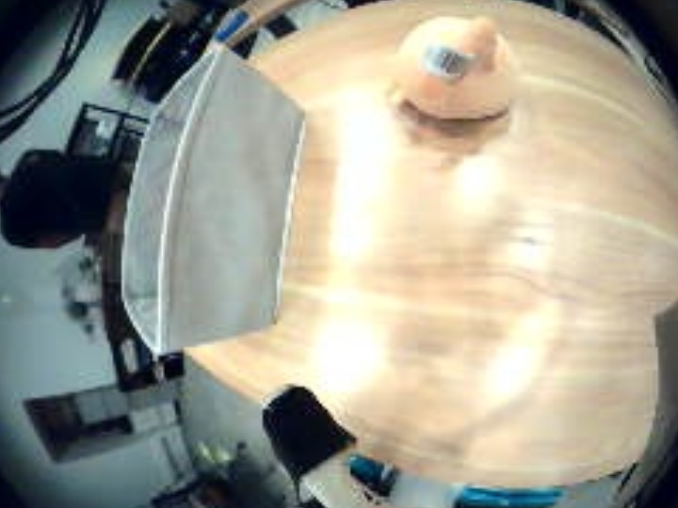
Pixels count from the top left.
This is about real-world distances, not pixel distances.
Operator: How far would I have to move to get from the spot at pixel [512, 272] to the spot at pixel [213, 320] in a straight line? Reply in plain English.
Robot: Measured in 3D, the distance from the spot at pixel [512, 272] to the spot at pixel [213, 320] is 29.5 centimetres.
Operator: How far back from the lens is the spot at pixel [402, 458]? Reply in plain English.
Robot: The estimated depth of the spot at pixel [402, 458] from the camera is 18.2 centimetres.
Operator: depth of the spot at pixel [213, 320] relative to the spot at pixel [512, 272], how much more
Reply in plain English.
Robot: From the camera, the spot at pixel [213, 320] is more distant than the spot at pixel [512, 272] by 2.7 centimetres.
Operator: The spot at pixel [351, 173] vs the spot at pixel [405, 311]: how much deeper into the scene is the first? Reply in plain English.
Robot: Relative to the camera, the spot at pixel [351, 173] is deeper than the spot at pixel [405, 311] by 4.0 centimetres.
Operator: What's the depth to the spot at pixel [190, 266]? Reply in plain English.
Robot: The depth of the spot at pixel [190, 266] is 16.7 centimetres.
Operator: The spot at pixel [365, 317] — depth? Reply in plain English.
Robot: The spot at pixel [365, 317] has a depth from the camera of 22.5 centimetres.
